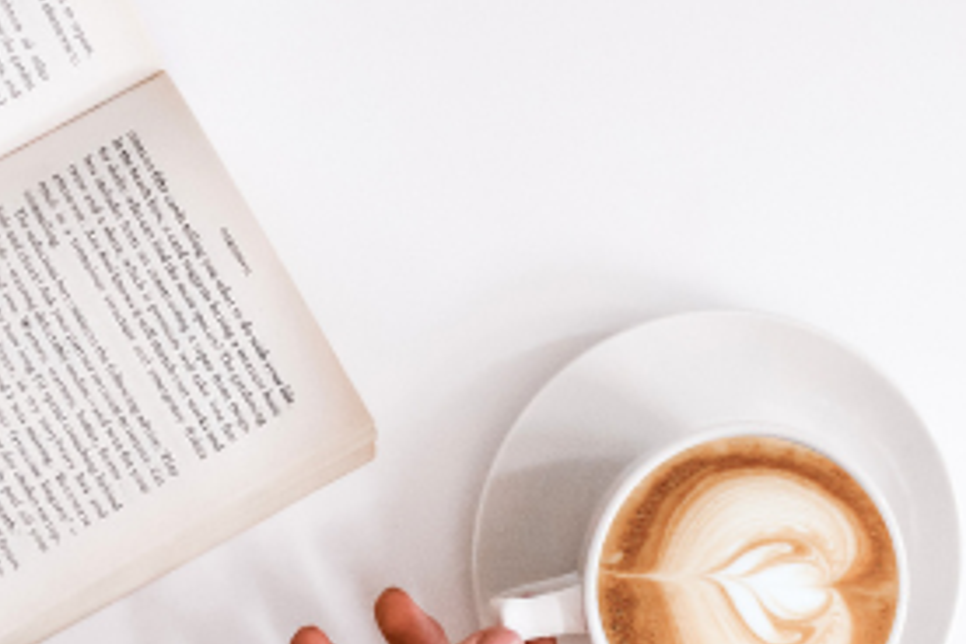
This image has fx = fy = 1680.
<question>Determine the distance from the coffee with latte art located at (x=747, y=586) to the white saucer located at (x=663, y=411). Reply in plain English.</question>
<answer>Roughly 2.7 in in a straight line.</answer>
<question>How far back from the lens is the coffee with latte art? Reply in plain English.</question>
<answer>Close to 20.0 in.</answer>
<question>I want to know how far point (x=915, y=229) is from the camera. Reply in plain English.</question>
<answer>It's 22.3 in away.</answer>
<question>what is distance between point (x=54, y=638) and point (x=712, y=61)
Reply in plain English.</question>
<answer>About 11.6 in apart.</answer>
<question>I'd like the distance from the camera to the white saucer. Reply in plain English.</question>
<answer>It's 21.7 in away.</answer>
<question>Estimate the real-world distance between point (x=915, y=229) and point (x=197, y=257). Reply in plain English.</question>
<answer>Straight line: 9.5 in.</answer>
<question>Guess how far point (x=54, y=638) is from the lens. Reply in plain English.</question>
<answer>Estimated at 22.3 in.</answer>
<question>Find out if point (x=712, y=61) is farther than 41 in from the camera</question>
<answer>no</answer>
